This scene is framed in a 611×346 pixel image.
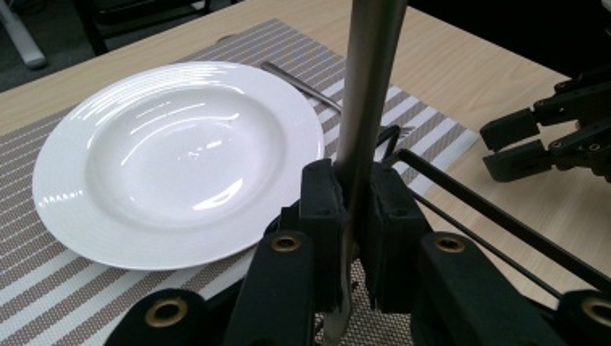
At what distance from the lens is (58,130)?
279 millimetres

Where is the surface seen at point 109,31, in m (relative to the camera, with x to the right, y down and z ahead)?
(-0.664, -0.479, 1.206)

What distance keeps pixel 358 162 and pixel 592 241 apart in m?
0.28

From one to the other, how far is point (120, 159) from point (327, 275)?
264 mm

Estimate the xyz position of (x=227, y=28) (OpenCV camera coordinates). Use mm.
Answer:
(-99, -184, 450)

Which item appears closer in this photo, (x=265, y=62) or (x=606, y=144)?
(x=606, y=144)

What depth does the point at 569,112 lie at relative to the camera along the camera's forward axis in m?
0.25

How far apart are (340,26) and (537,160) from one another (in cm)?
30.9

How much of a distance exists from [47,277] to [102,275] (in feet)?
0.12

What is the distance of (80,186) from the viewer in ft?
0.83

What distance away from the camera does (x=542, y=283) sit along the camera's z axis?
0.24 metres

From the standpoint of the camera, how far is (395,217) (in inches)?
2.98

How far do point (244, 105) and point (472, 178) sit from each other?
213mm

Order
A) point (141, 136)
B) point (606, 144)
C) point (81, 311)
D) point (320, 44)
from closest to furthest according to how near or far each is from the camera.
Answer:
1. point (606, 144)
2. point (81, 311)
3. point (141, 136)
4. point (320, 44)

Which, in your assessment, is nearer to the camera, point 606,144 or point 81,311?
point 606,144

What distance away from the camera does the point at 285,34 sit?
0.44m

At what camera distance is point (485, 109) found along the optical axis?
1.180 feet

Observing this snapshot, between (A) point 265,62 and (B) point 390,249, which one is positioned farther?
(A) point 265,62

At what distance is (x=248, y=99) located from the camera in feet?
1.06

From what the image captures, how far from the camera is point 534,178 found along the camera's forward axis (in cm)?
30.0

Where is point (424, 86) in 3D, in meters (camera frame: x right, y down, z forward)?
(0.131, -0.095, 0.381)

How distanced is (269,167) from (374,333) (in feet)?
0.48

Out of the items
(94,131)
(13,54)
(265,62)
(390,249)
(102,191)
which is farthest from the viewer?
(13,54)
